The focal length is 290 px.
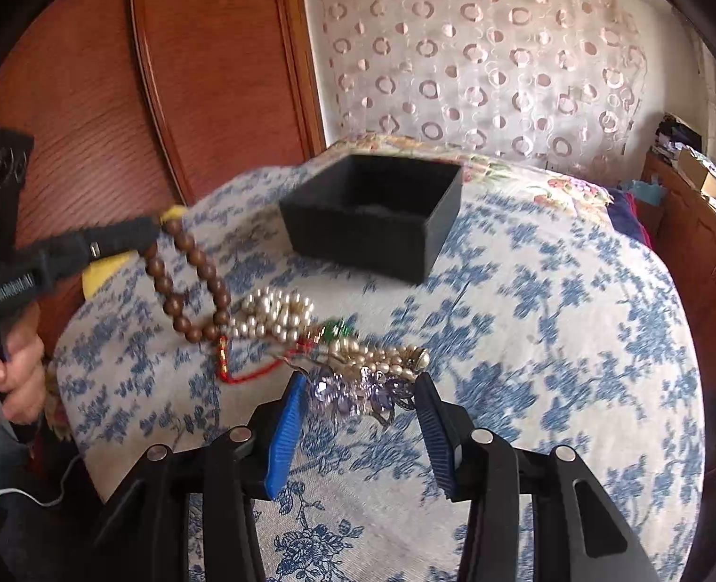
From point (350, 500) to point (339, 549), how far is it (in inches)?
1.11

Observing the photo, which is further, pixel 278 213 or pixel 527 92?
pixel 527 92

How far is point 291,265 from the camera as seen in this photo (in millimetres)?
256

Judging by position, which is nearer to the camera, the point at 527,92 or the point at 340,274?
the point at 340,274

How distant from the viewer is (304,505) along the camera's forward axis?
4.58 inches

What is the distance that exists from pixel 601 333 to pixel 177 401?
0.317m

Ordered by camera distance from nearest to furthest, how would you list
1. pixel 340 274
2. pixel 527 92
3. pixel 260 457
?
1. pixel 260 457
2. pixel 340 274
3. pixel 527 92

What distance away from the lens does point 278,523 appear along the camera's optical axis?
0.355 feet

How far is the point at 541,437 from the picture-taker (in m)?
0.123

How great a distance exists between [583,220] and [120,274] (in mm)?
612

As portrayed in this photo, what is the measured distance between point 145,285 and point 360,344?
271 millimetres

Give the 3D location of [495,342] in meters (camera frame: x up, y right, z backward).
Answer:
(-0.033, 0.091, -0.174)

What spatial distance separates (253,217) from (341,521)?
1.084 ft

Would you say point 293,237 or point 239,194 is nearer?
point 293,237

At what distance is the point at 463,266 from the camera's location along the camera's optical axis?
0.752ft

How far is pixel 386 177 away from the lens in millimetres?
297

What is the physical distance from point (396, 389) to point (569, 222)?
30.2 centimetres

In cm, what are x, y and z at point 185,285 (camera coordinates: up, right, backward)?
(0.8, -17.6, -26.0)

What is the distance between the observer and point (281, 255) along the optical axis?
27.0 centimetres

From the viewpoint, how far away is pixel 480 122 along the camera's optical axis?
161.4 centimetres

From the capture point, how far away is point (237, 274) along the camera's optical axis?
0.258 metres

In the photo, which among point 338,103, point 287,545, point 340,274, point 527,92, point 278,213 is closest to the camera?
point 287,545

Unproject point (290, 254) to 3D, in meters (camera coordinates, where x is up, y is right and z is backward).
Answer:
(0.034, -0.063, -0.268)
